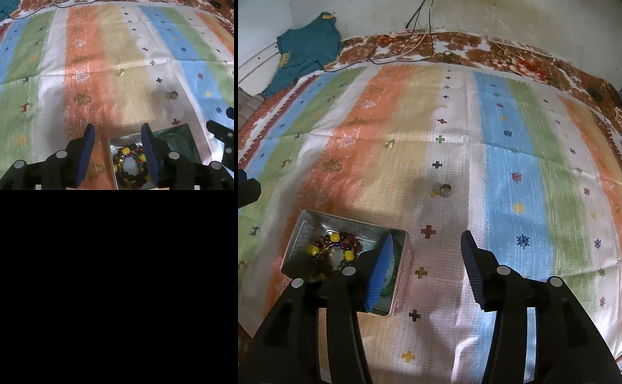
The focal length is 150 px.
depth reading for point [44, 45] - 15.7 inches.
camera-to-point [70, 27] distance - 17.7 inches.
lens-to-point [100, 3] distance - 22.4 inches.
distance from camera to point [183, 114] - 12.0 inches.
range to point [119, 53] - 15.5 inches.
true distance point [170, 79] to point [183, 114] - 4.0 inches.
proximity winner point [170, 79] vs point [28, 118] - Point [28, 118].
